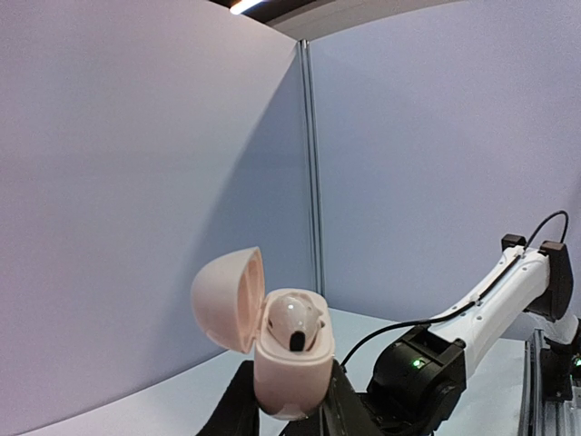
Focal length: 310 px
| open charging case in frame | yes |
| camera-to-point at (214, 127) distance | 73.7 centimetres |
